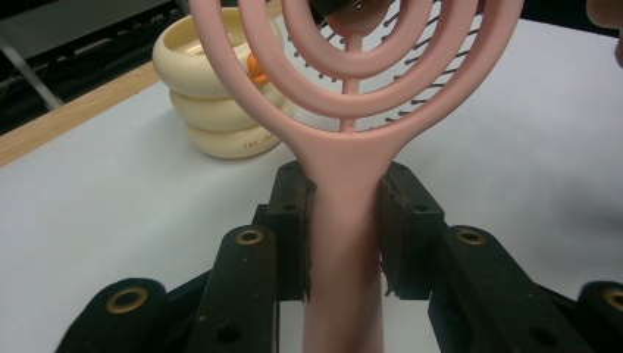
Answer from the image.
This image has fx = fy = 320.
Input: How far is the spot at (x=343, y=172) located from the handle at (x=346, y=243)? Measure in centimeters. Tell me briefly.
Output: They're about 2.0 centimetres apart.
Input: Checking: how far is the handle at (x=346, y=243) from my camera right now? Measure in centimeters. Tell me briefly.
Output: Looks like 8.7 centimetres.
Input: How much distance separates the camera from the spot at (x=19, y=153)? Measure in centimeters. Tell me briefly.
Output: 35.2 centimetres, roughly.
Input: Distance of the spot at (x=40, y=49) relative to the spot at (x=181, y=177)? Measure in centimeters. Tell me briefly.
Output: roughly 157.0 centimetres
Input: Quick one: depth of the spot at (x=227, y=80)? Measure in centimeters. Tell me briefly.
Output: It's about 7.3 centimetres away.
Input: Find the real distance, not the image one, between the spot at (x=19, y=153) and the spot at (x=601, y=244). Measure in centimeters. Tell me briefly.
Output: Estimated: 54.3 centimetres.
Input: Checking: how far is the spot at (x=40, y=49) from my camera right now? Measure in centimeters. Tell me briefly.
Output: 133.9 centimetres.
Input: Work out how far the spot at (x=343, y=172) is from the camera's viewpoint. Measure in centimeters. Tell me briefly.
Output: Its depth is about 8.0 centimetres.
